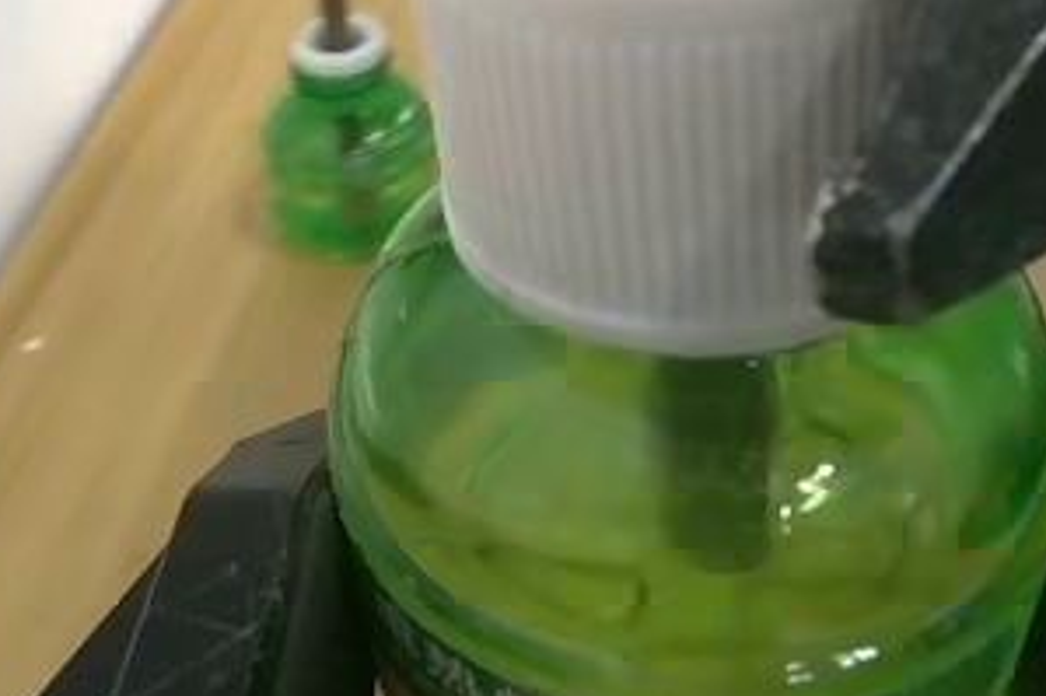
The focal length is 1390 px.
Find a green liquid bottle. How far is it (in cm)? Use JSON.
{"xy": [711, 603], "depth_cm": 6.7}
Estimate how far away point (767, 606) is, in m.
0.07
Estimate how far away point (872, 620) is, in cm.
6.8
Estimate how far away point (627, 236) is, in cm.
5.9
